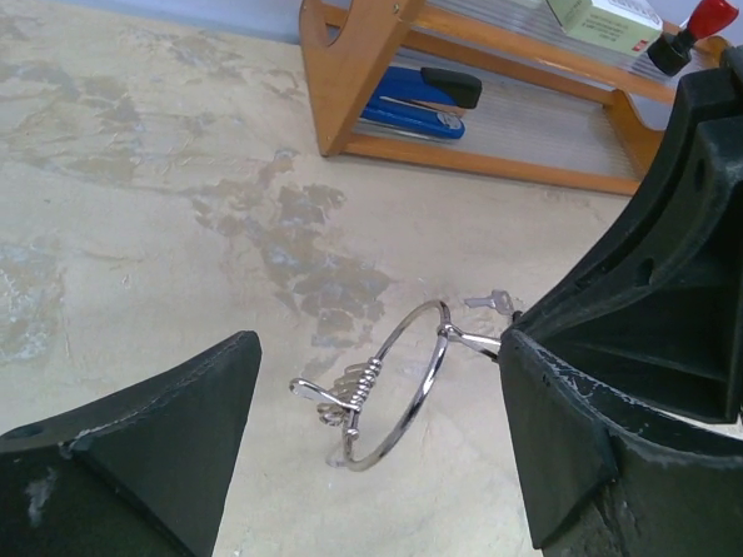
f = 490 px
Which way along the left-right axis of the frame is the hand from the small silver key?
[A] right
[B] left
B
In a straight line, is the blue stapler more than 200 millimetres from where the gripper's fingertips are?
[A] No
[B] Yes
B
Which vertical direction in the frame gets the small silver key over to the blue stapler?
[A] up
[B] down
A
